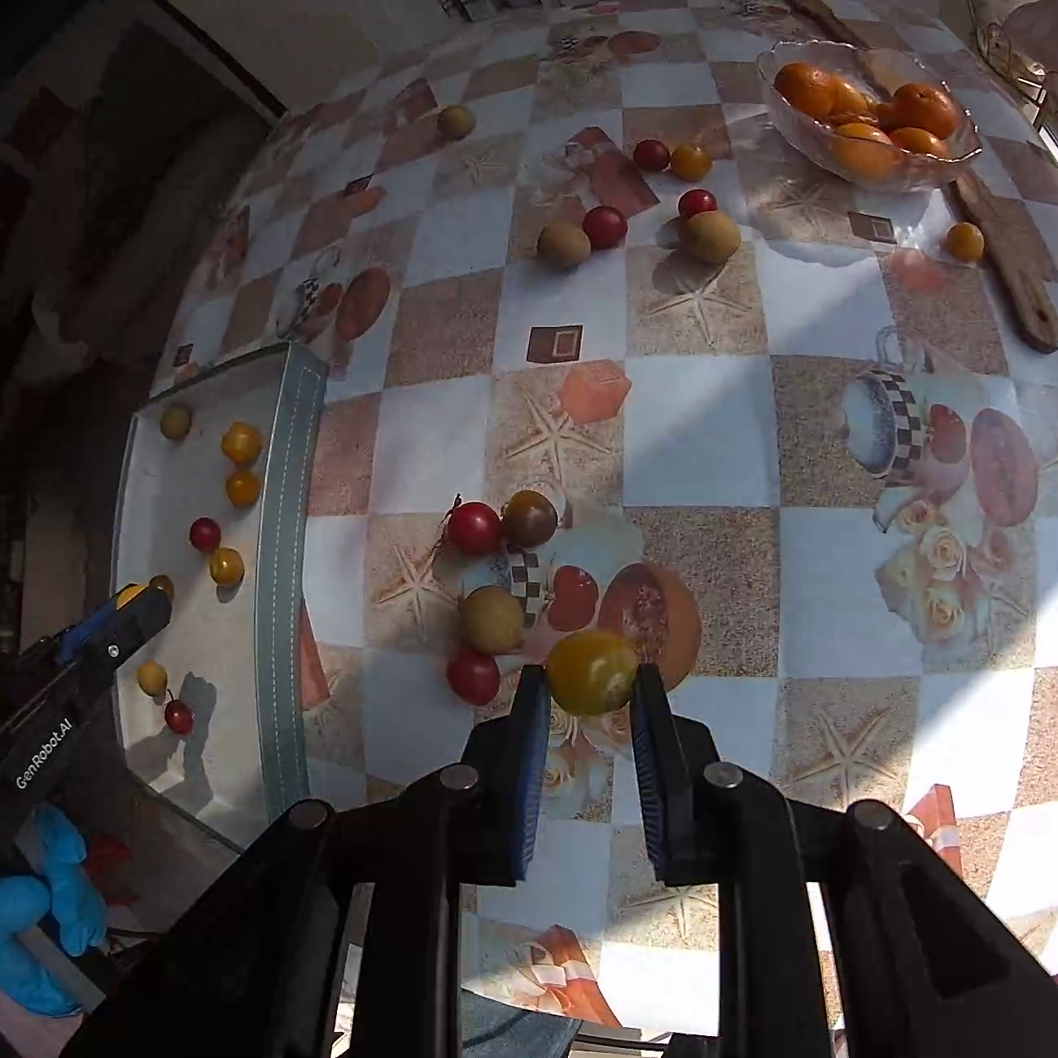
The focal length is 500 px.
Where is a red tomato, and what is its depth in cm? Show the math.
Pixel: (474, 674)
Endpoints: (448, 666), (498, 687)
Span in pixels = √((498 - 448)² + (687 - 666)²) = 54 px
Actual span ≈ 2.2 cm
Depth = focal length · actual span / span in pixels = 500 · 2.2 / 54 = 20.4 cm
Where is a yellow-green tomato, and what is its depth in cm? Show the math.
Pixel: (588, 666)
Endpoints: (547, 676), (636, 668)
Span in pixels = √((636 - 547)² + (676 - 668)²) = 89 px
Actual span ≈ 2.1 cm
Depth = focal length · actual span / span in pixels = 500 · 2.1 / 89 = 11.8 cm
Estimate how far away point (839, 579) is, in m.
0.177
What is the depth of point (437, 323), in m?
0.233
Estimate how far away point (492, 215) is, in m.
0.234
